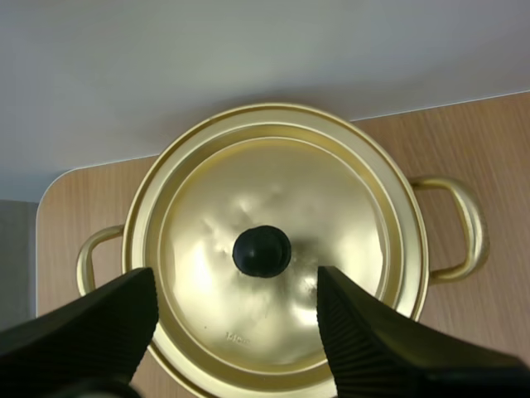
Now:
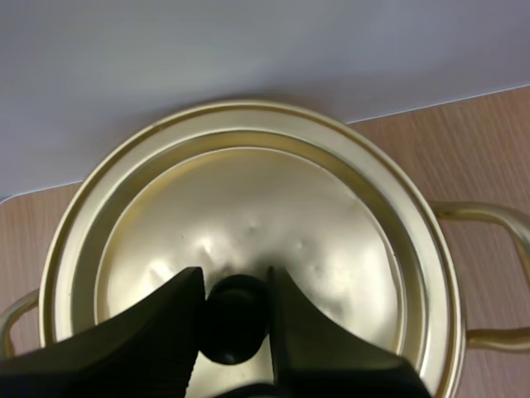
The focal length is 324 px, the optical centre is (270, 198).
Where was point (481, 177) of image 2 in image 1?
[454, 168]
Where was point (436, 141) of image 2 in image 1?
[419, 138]
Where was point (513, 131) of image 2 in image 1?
[481, 132]
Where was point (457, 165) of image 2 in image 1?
[435, 158]
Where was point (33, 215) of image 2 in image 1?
[88, 186]
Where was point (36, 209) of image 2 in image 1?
[91, 181]
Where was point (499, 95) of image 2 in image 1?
[471, 104]
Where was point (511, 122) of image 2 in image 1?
[480, 125]
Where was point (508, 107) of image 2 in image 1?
[477, 113]
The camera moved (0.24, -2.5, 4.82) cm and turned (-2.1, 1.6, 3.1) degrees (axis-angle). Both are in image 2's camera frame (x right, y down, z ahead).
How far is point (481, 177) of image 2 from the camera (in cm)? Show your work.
Match in image 1: (454, 168)
Lens distortion: small
Without the rotation = (454, 168) rotated by (2.1, -1.6, -3.1) degrees = (441, 147)
Parallax in x = 441 − 481 = -40 px
Pixels from centre = 441 − 270 = 171 px
Depth = (focal length × move right − pixels from centre × move ahead) ÷ parallax = (324 × 0.24 − 171 × 4.82) ÷ (-40) = (77.76 − 824.22) ÷ (-40) = -746.46 ÷ (-40) = 18.7 cm
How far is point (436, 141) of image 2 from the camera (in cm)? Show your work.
Match in image 1: (419, 138)
Lens distortion: small
Without the rotation = (419, 138) rotated by (2.1, -1.6, -3.1) degrees = (406, 119)
Parallax in x = 406 − 436 = -30 px
Pixels from centre = 406 − 270 = 136 px
Depth = (focal length × move right − pixels from centre × move ahead) ÷ parallax = (324 × 0.24 − 136 × 4.82) ÷ (-30) = (77.76 − 655.52) ÷ (-30) = -577.76 ÷ (-30) = 19.3 cm
